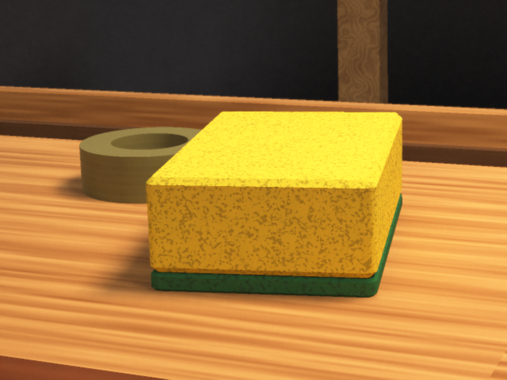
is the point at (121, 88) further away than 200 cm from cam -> Yes
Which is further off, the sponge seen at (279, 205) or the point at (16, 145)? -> The point at (16, 145), I'd say.
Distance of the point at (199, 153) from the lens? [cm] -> Maybe 41.9 cm.
